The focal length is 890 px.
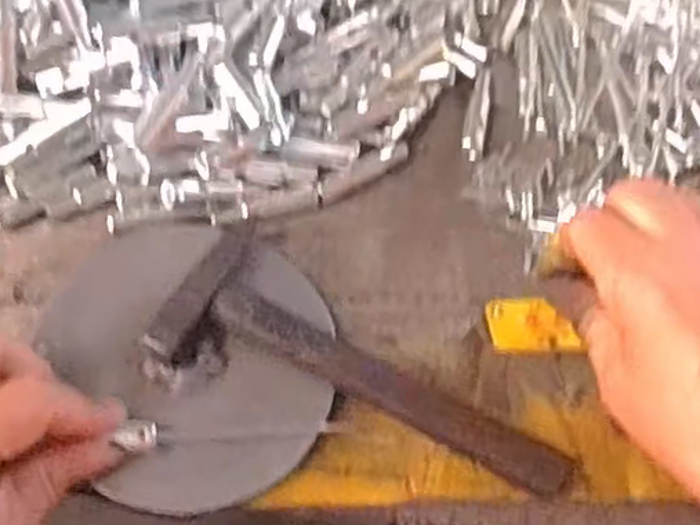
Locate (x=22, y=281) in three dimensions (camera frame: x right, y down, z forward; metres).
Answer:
(-0.147, 0.009, 0.383)

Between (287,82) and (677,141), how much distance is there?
19.7 centimetres

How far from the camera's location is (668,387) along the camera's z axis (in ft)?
1.105

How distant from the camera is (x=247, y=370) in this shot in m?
0.368

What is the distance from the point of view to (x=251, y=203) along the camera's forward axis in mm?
409

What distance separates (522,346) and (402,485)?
0.283 ft

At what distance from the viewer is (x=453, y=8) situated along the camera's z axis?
459mm

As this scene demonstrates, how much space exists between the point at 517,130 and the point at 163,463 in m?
0.244

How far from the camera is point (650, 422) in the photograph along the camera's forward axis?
34.3 centimetres

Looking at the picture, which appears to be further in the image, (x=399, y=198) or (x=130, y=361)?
(x=399, y=198)

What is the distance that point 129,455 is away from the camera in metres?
0.338

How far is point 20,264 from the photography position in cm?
38.7

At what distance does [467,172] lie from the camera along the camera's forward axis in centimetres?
44.2

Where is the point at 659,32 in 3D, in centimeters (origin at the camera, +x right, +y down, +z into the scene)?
(15.8, -11.9, 48.4)

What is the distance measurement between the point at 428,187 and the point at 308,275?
77mm

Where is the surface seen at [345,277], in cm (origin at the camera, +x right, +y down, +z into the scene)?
(-0.4, 0.7, 40.6)

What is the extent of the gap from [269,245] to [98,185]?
0.086m

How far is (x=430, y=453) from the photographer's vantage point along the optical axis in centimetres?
37.1

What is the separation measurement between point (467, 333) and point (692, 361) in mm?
100

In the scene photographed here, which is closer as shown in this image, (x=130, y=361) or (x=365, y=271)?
(x=130, y=361)
